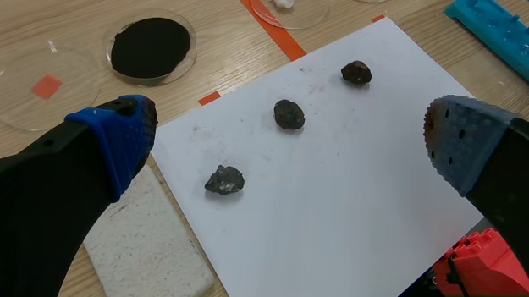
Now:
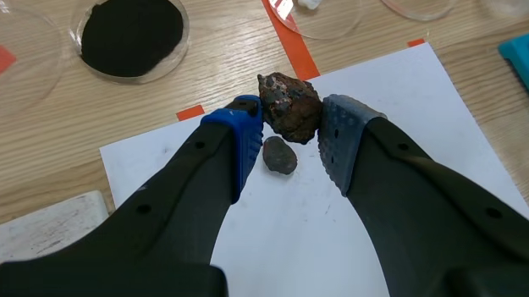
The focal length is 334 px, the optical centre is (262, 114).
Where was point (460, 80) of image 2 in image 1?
[421, 39]
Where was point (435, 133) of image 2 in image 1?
[411, 80]
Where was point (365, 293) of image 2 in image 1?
[386, 209]
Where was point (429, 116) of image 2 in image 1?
[403, 69]
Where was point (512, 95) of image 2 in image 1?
[466, 43]
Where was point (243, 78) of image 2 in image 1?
[246, 66]
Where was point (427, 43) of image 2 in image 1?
[386, 17]
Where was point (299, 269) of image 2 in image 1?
[326, 200]
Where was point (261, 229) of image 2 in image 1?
[287, 175]
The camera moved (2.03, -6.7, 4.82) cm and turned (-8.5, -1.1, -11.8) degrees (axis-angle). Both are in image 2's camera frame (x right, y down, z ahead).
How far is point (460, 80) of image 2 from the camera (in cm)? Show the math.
In image 1: (421, 39)
Lens distortion: small
Without the rotation = (421, 39) rotated by (8.5, 1.1, 11.8) degrees = (453, 21)
Disparity in y = 21 - 80 = -59 px
Pixels from centre = 21 - 114 = -93 px
Depth = (focal length × move down - pixels from centre × move ahead) / disparity = (334 × (-6.7) - (-93) × 4.82) / (-59) = (-2237.8 - (-448.26)) / (-59) = -1789.54 / (-59) = 30.3 cm
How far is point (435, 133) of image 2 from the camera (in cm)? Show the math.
In image 1: (411, 80)
Lens distortion: small
Without the rotation = (411, 80) rotated by (8.5, 1.1, 11.8) degrees = (431, 62)
Disparity in y = 62 - 133 = -71 px
Pixels from centre = 62 - 114 = -52 px
Depth = (focal length × move down - pixels from centre × move ahead) / disparity = (334 × (-6.7) - (-52) × 4.82) / (-71) = (-2237.8 - (-250.64)) / (-71) = -1987.16 / (-71) = 28.0 cm
